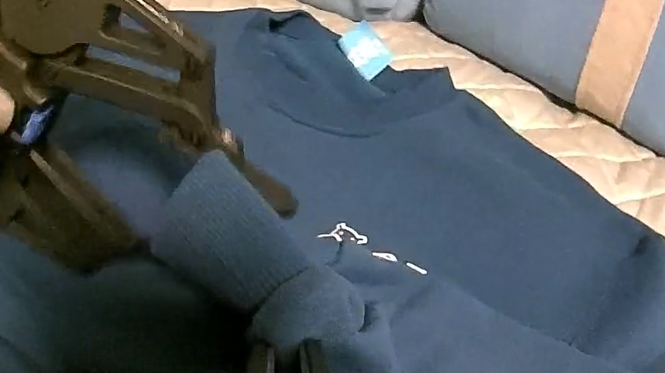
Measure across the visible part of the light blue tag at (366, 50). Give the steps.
Real span ~ 3.9 cm
Endpoints: (350, 30), (382, 71)
Span in the image = sqrt((382 - 350)**2 + (71 - 30)**2) = 52 px
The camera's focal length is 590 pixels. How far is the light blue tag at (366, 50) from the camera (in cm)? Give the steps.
Distance = focal length * real span / span in the image = 590 * 3.9 / 52 = 44.2 cm
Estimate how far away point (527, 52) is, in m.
0.422
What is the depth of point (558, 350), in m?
0.206
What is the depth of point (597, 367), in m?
0.201
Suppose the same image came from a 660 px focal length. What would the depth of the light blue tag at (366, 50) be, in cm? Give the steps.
Distance = focal length * real span / span in the image = 660 * 3.9 / 52 = 49.5 cm
